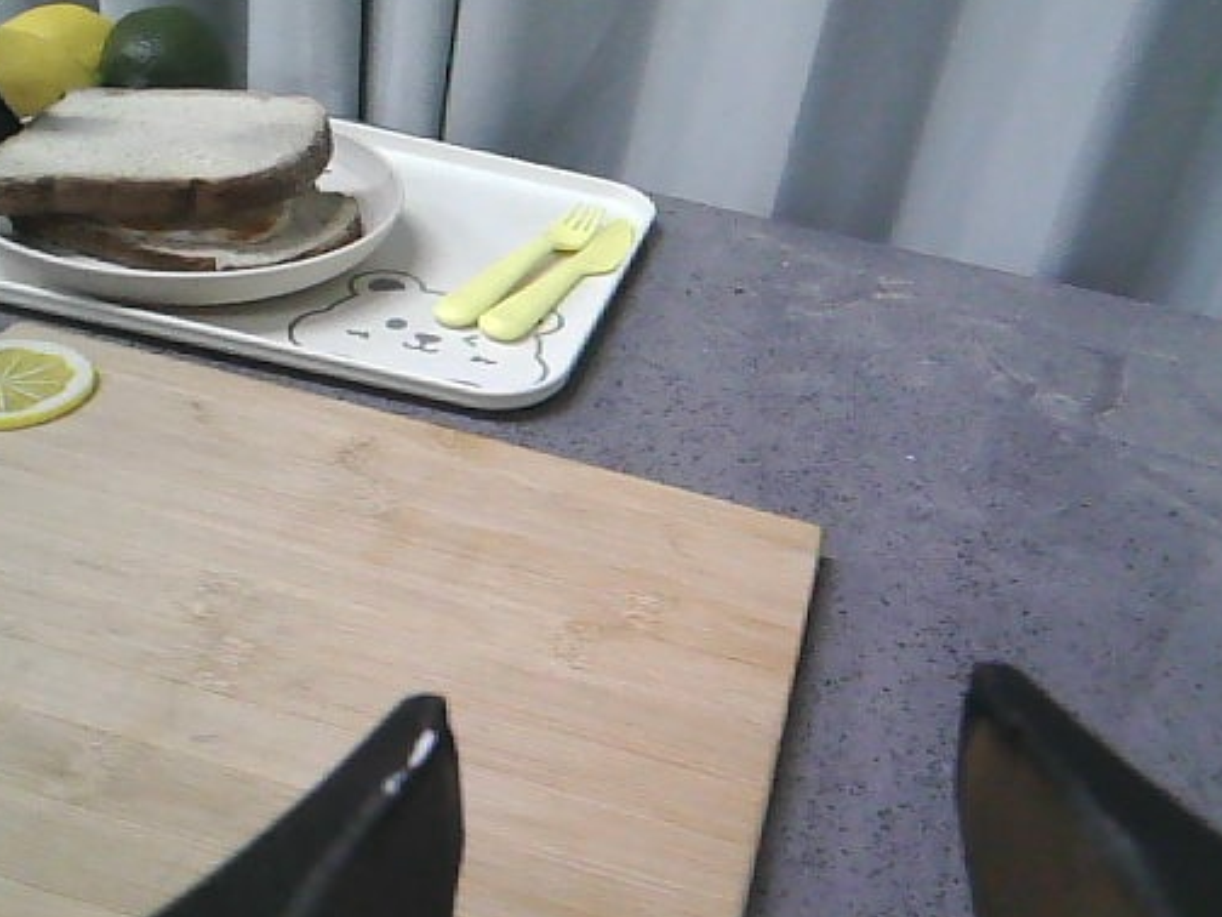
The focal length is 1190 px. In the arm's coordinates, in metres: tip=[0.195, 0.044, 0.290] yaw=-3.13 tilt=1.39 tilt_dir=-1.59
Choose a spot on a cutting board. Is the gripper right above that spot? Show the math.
Cutting board: at (200, 573)
Spot straight below the gripper: below the image
Gap right in the image ≈ -0.137 m
Gap up in the image ≈ 0.211 m
Image right, in the arm's axes = (cos(yaw), sin(yaw)) = (cos(-3.13), sin(-3.13)) = (-1.000, -0.012)
Image up, in the arm's axes = (-sin(yaw), cos(yaw)) = (0.012, -1.000)
Move = gap right · image right + gap up · image up = -0.137 · (-1.000, -0.012) + 0.211 · (0.012, -1.000) = (0.140, -0.209) m
Goal = tip + move = (0.195, 0.044) + (0.140, -0.209) = (0.335, -0.165) m
Distance to move = √(0.140² + (-0.209)²) = 0.252 m
Lined up (within 0.02 m)? 0.252 ≥ 0.02, so no
